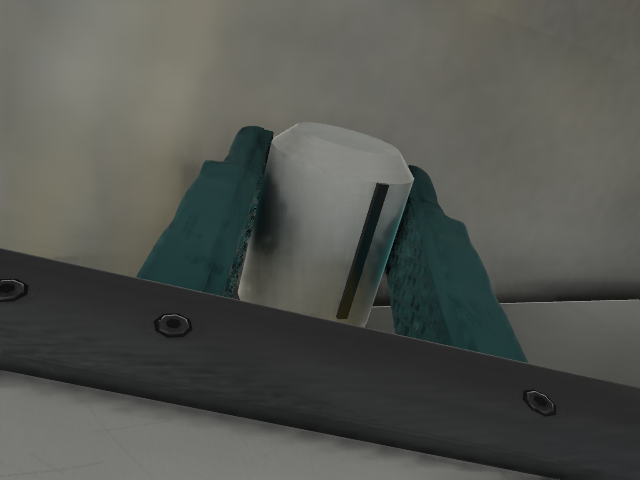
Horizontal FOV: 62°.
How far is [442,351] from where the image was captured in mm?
78

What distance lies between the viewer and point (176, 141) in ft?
0.725

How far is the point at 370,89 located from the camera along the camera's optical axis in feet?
0.824

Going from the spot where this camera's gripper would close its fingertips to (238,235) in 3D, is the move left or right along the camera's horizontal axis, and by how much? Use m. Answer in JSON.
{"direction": "left", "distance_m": 0.020}

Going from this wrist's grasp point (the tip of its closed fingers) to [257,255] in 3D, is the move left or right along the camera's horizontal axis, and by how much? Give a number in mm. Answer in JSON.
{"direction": "left", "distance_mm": 21}

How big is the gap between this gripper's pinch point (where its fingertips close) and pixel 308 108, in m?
0.069

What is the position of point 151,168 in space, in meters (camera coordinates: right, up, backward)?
(-0.070, 0.030, -0.221)

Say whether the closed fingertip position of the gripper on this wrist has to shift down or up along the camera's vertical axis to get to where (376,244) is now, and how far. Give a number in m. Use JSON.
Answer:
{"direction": "down", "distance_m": 0.022}

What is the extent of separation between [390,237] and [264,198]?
0.037 meters

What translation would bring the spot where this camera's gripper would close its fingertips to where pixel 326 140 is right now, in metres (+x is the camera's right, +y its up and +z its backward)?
(-0.001, 0.005, 0.046)

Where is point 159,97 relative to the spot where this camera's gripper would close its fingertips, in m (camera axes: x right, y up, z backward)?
(-0.066, 0.035, -0.026)

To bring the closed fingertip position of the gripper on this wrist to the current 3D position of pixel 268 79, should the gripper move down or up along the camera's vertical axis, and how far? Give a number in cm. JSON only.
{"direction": "up", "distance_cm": 4.7}

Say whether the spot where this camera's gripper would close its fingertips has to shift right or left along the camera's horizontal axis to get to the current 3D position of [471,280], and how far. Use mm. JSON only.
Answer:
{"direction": "right", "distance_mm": 31}

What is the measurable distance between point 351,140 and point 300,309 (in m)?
0.049

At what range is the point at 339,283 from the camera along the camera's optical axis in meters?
0.146

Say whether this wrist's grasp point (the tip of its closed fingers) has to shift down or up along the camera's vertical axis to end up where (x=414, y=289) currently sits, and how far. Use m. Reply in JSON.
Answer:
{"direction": "down", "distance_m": 0.033}

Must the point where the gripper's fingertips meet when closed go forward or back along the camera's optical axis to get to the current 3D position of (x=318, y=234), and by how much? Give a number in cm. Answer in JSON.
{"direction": "back", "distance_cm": 4.5}

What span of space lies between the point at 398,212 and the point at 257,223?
0.040m

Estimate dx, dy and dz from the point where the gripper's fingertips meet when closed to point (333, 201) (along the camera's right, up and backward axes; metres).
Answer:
(0.001, -0.011, 0.048)

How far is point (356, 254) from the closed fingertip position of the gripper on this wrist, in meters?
0.049
